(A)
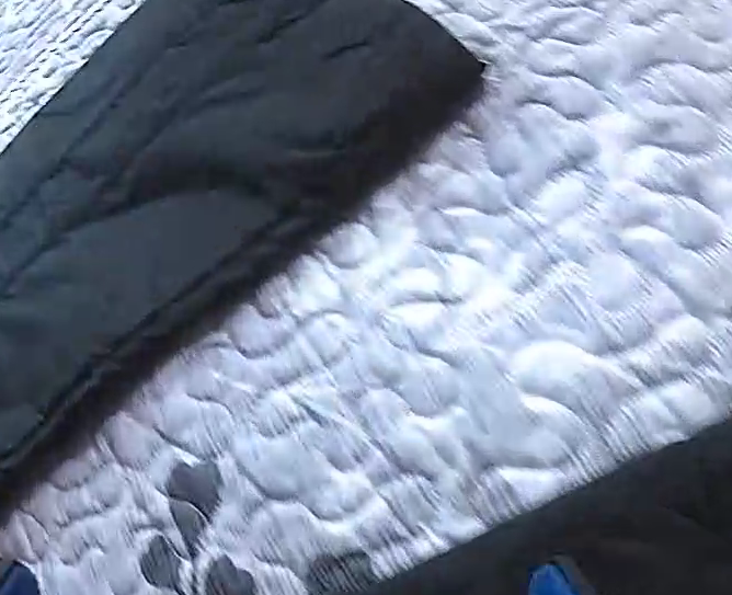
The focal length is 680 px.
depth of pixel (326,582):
19.7 cm
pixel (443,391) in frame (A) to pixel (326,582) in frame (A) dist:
7.1 cm
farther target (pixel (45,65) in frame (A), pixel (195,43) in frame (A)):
pixel (45,65) in frame (A)
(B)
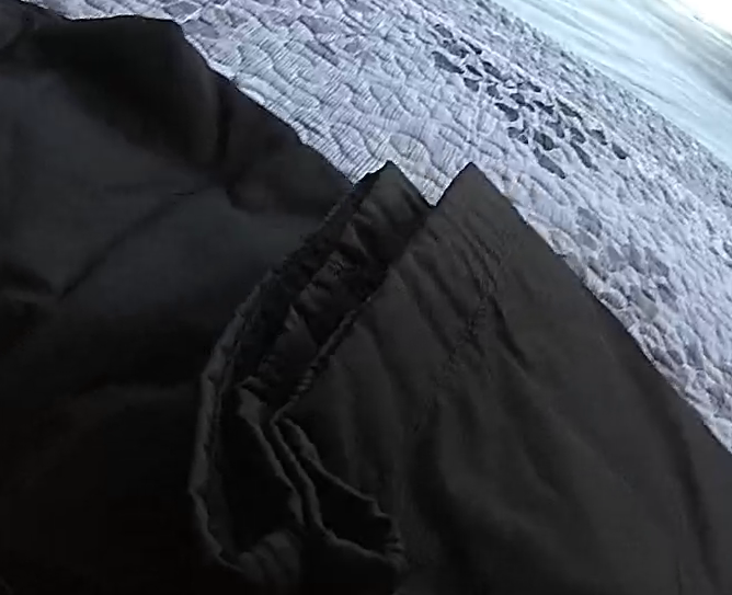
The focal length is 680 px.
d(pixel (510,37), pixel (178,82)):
45.1 cm
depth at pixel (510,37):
59.8 cm
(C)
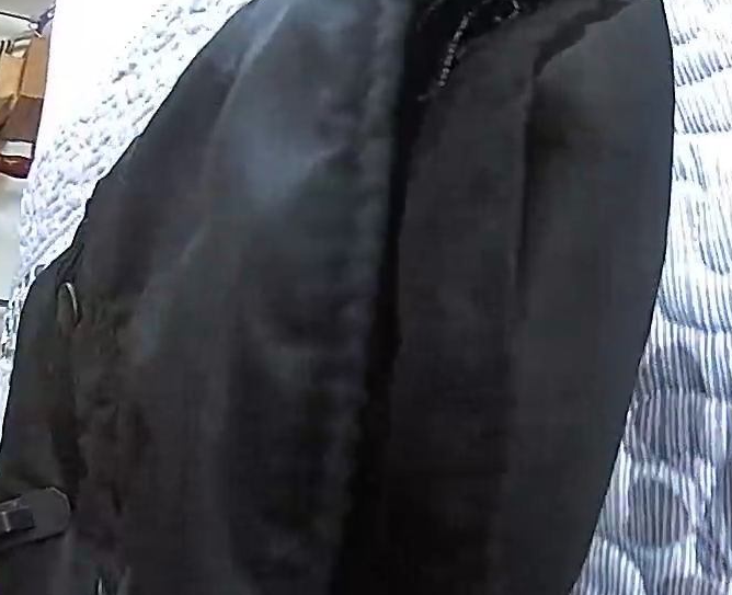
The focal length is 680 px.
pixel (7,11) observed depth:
219.8 cm
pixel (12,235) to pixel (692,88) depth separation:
204.0 cm
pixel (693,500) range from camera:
13.7 cm
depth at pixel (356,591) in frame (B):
8.4 cm
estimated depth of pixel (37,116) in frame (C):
209.7 cm
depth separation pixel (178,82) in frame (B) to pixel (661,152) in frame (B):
35.0 cm
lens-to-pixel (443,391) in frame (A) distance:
20.8 cm
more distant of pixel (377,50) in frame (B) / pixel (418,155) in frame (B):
pixel (377,50) in frame (B)
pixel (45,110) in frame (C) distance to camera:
73.1 cm
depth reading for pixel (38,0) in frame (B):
31.5 cm
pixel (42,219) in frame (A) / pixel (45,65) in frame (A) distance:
15.6 cm
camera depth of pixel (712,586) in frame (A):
15.4 cm
